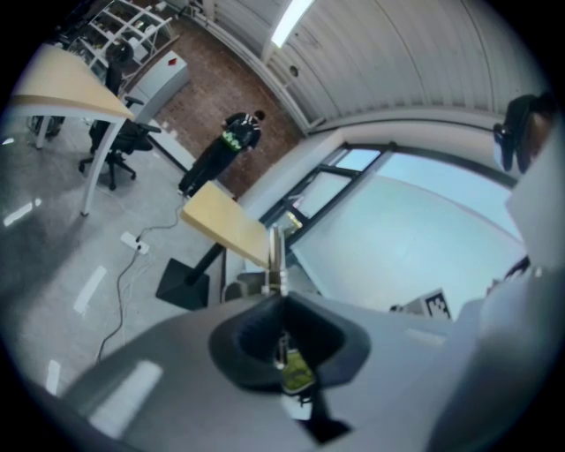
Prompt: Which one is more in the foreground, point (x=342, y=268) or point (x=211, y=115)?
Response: That would be point (x=342, y=268).

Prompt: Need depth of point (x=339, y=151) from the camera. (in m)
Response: Its depth is about 2.08 meters.

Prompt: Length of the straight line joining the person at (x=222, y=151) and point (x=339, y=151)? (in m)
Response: Just about 1.94 meters.

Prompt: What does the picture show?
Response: A tilted fisheye view of a workspace with a dark gripper in front, a person in dark clothes standing by a brick wall, a desk with an office chair, and large windows.

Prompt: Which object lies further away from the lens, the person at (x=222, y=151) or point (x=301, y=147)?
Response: Point (x=301, y=147), I'd say.

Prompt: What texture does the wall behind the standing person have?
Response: It has a reddish-brown brick texture.

